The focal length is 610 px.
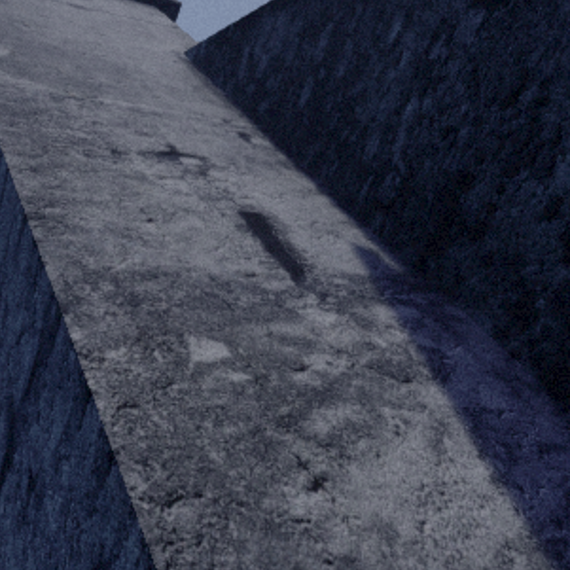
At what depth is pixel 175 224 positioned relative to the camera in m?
3.48

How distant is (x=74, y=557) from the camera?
234cm

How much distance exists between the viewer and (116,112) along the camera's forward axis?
15.2 feet

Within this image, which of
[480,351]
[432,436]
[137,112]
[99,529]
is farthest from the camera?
[137,112]

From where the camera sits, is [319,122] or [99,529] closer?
[99,529]

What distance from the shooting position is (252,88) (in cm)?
585

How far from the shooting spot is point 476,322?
150 inches

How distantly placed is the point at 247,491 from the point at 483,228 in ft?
7.66

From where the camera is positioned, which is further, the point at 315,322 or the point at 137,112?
the point at 137,112

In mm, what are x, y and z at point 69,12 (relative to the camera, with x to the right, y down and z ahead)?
(-2480, -3154, 6740)

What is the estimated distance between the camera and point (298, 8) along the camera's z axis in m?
5.21

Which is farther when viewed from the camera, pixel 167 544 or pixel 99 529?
pixel 99 529

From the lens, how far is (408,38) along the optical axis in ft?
13.6

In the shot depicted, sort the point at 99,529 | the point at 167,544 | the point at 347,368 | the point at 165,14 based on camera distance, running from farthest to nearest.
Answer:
the point at 165,14, the point at 347,368, the point at 99,529, the point at 167,544

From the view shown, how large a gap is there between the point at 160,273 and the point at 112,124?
190 centimetres

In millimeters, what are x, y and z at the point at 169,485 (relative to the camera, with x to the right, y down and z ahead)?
(-359, 615, 2060)

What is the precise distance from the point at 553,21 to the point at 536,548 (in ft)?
8.90

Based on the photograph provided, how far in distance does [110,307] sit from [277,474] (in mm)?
1006

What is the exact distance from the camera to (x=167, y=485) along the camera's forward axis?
2.06 m

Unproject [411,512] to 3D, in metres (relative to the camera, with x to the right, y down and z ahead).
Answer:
(0.47, 0.81, 2.33)

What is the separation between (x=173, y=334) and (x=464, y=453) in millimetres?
1361

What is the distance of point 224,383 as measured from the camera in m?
2.54

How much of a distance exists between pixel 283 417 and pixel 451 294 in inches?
74.4
